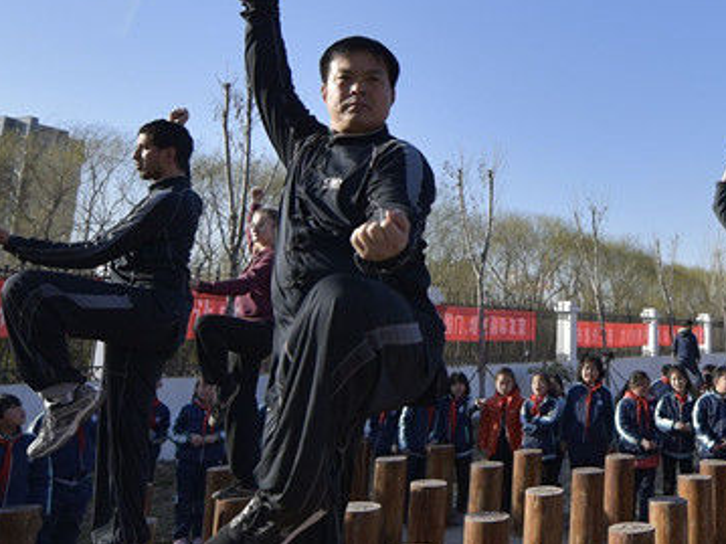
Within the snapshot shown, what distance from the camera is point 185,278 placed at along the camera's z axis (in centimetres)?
471

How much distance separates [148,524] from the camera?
17.0 feet

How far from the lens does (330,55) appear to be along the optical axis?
9.54 ft

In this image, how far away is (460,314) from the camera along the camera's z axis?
24142 millimetres

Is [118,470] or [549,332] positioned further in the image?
[549,332]

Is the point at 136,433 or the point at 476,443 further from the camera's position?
the point at 476,443

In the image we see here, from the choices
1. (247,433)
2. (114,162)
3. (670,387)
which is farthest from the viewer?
(114,162)

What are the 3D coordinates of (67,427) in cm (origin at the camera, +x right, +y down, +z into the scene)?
(-132, 71, 479)

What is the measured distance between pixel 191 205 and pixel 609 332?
1138 inches

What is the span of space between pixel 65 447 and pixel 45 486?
1.34 feet

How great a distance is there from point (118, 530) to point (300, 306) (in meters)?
2.60

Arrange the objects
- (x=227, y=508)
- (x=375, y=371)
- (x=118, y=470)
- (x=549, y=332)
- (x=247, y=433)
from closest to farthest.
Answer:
(x=375, y=371), (x=247, y=433), (x=118, y=470), (x=227, y=508), (x=549, y=332)

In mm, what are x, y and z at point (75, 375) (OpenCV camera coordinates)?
(-1291, 463, 4771)

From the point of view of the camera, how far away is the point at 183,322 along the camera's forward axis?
4584 millimetres

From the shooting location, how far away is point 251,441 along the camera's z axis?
408 centimetres

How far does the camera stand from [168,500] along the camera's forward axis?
499 inches

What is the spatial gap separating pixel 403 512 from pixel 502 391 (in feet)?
8.26

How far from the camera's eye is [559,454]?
33.3ft

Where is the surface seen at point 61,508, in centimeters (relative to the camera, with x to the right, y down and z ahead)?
(-226, 186, 817)

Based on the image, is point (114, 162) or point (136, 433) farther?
point (114, 162)

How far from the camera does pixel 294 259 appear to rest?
9.34 feet

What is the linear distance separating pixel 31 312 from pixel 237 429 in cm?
106

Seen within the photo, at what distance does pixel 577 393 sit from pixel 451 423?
1.72 meters
